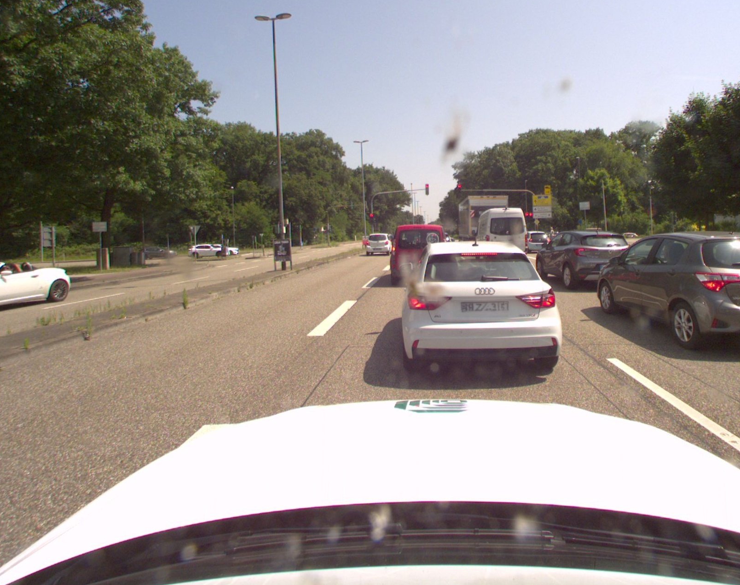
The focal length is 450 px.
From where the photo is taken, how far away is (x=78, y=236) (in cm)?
8113

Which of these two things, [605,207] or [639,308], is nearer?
[639,308]

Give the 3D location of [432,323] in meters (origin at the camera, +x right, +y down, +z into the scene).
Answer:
(0.66, 0.30, 4.59)

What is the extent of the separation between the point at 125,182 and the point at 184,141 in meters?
6.84

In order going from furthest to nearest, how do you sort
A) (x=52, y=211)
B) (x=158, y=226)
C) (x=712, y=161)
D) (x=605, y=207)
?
1. (x=158, y=226)
2. (x=605, y=207)
3. (x=52, y=211)
4. (x=712, y=161)

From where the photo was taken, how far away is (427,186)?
151 feet

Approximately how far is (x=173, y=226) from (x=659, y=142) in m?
71.1

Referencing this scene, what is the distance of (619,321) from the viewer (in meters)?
7.13

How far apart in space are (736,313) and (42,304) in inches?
667

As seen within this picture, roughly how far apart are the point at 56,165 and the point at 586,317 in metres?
23.5

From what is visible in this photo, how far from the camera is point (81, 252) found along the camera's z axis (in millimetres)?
73836

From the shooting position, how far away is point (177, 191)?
35.5 metres

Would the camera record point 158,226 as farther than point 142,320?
Yes

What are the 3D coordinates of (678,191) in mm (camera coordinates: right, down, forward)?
(16815, -5315, 21886)

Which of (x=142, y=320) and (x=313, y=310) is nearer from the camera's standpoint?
(x=142, y=320)

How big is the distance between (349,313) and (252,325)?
175 cm

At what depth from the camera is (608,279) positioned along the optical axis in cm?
769

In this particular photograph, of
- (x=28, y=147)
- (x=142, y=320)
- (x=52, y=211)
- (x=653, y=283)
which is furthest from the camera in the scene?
(x=52, y=211)

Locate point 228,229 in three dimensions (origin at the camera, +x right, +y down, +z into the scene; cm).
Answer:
(-2328, -1081, 7843)

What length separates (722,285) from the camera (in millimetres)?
4906

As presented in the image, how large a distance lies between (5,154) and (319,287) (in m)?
15.8

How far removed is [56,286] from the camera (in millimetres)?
14768

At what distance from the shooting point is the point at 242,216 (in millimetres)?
76575
